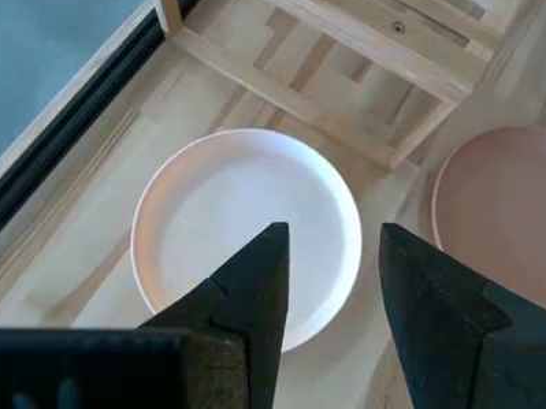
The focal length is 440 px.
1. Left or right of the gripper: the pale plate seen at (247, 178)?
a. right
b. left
b. left
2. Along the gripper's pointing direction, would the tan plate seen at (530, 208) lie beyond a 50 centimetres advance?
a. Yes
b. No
b. No
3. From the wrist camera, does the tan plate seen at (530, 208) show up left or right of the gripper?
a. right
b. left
a. right
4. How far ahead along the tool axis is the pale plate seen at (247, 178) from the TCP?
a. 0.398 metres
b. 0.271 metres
b. 0.271 metres
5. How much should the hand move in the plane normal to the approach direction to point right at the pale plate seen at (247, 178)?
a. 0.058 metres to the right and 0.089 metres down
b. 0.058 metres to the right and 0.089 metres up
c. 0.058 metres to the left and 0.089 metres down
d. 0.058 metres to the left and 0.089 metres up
c. 0.058 metres to the left and 0.089 metres down
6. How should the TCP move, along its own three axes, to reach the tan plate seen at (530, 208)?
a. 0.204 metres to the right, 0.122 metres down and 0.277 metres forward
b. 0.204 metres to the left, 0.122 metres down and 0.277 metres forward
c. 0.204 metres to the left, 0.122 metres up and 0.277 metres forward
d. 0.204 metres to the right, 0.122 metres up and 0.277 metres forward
a. 0.204 metres to the right, 0.122 metres down and 0.277 metres forward
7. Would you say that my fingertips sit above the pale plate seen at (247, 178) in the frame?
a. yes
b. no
b. no
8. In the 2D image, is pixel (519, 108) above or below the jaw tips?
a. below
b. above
b. above
